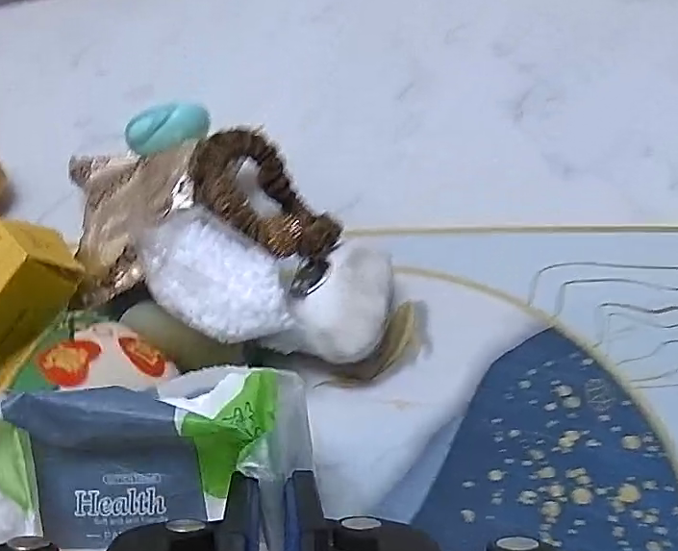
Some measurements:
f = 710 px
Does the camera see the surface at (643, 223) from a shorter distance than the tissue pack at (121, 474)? No.
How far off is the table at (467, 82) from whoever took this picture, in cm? 39.2
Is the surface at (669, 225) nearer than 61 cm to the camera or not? Yes.
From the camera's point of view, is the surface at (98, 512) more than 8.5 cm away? Yes.
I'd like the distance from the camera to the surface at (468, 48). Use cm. 41.7
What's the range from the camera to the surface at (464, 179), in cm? 33.5
